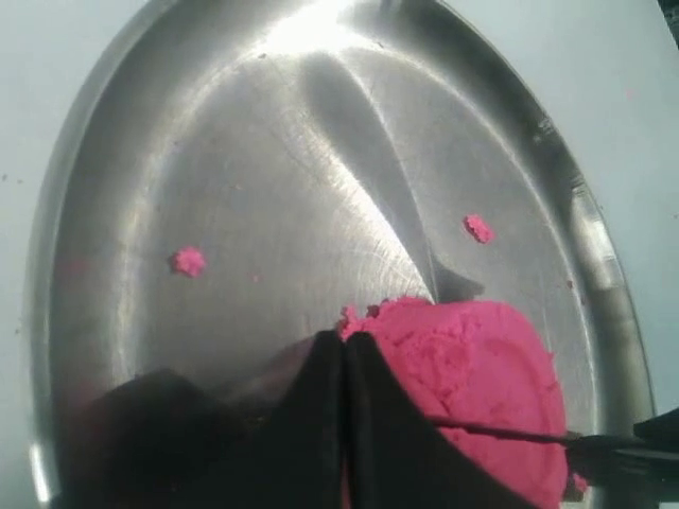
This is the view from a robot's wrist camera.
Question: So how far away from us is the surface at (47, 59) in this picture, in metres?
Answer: approximately 0.122 metres

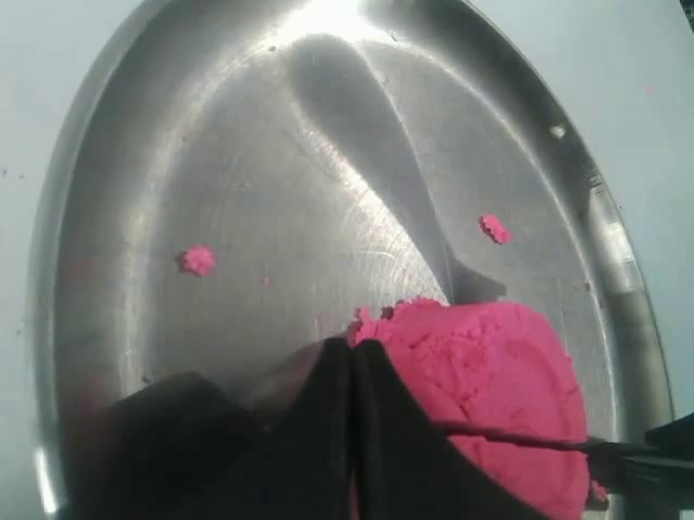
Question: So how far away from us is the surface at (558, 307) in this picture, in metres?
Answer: approximately 0.228 metres

